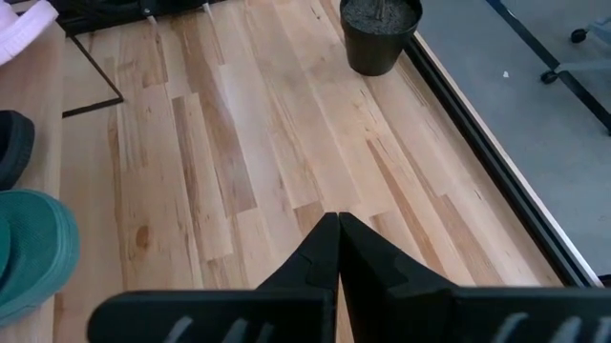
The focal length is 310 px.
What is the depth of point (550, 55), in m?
1.823
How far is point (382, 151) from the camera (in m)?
0.466
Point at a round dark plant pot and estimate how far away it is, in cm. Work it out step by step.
Location: (374, 49)
Edges: (347, 48), (414, 32)
Size in pixels = √((414 − 347)² + (48 − 32)²) = 69 px
Real size ≈ 10.4 cm
Distance from the camera = focal length × real size / size in pixels = 310 × 10.4 / 69 = 46.7 cm
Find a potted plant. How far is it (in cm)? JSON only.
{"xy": [378, 20], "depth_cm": 47.2}
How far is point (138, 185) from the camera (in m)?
0.446
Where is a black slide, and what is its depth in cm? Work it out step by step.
Location: (15, 124)
Edges: (17, 112), (17, 179)
Size in pixels = 179 − 112 = 67 px
Real size ≈ 5.8 cm
Distance from the camera = focal length × real size / size in pixels = 310 × 5.8 / 67 = 26.8 cm
